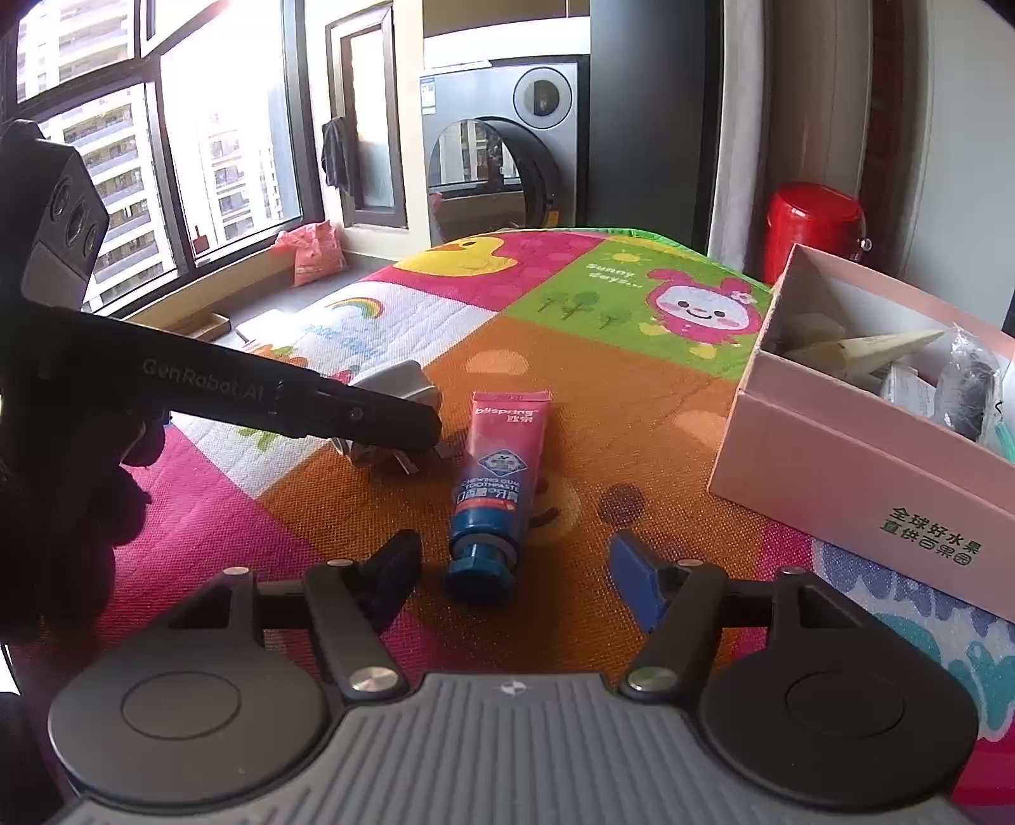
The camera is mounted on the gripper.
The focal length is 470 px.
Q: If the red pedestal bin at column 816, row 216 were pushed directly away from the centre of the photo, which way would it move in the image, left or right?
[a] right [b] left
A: [a]
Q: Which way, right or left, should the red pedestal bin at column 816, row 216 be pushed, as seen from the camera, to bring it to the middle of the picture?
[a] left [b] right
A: [a]
